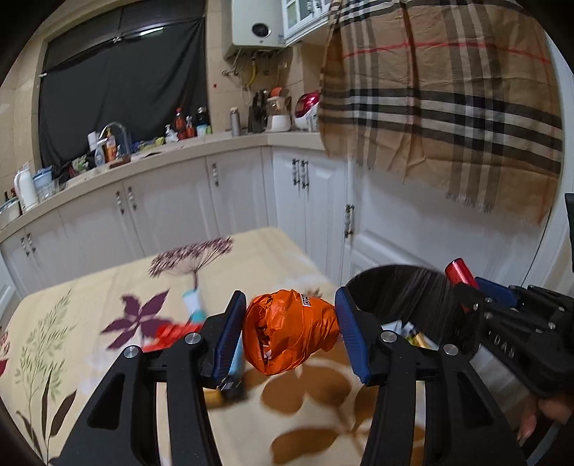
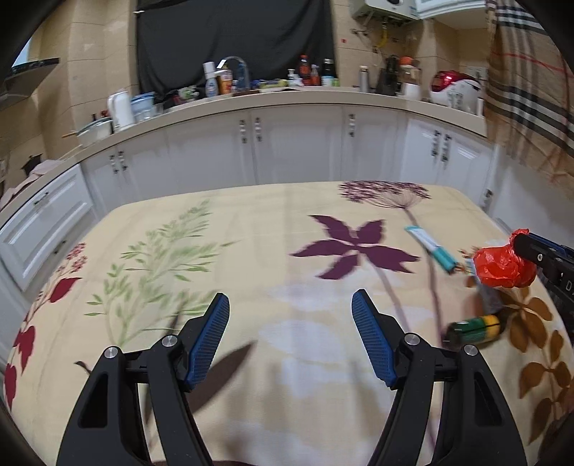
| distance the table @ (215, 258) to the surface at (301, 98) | 35.0 inches. |
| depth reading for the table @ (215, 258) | 9.3 inches. |
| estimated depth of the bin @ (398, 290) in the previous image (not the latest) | 16.9 inches. |
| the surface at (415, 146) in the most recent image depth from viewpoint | 35.1 inches. |
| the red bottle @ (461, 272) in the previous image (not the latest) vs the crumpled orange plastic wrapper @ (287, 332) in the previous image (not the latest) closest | The crumpled orange plastic wrapper. |
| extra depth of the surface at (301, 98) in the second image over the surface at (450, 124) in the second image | 9.2 inches. |
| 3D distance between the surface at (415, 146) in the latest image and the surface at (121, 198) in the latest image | 65.3 inches. |
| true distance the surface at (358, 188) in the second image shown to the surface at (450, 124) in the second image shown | 26.7 inches. |
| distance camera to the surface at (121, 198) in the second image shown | 40.5 inches. |
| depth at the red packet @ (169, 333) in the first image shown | 6.7 inches. |
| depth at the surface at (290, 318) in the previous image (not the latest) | 3.9 inches. |
